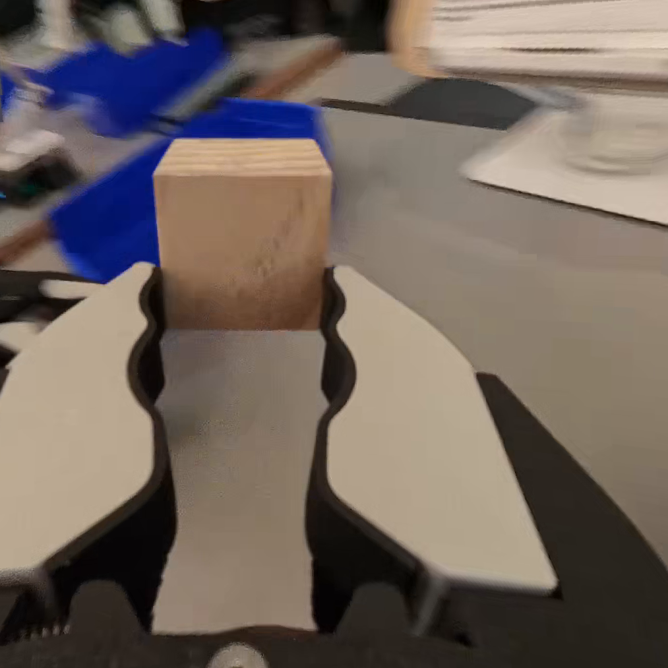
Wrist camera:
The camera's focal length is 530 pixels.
Operator: The surface at [213, 301] — depth, in mm?
Robot: 123 millimetres
Operator: does the surface at [390, 13] exceed 4000 millimetres in distance from the camera
(Y/N)
Robot: N
Operator: Nearer to camera: the surface at [33, 151], or the surface at [520, 340]?
Robot: the surface at [520, 340]
Operator: I want to know how far the surface at [135, 121] is from the camera. Measure in mm.
Robot: 988 millimetres
Operator: Need the closer of the surface at [643, 481] and the surface at [527, 56] to the camera.
Robot: the surface at [643, 481]
